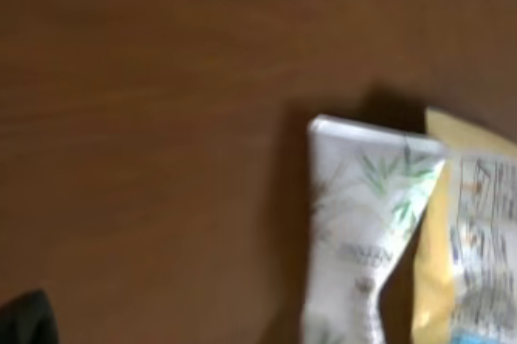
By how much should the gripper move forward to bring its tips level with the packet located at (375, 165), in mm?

Roughly 172 mm.

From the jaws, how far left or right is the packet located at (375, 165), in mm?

Roughly 38 mm to the right.

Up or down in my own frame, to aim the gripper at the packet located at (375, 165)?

You'd move down.

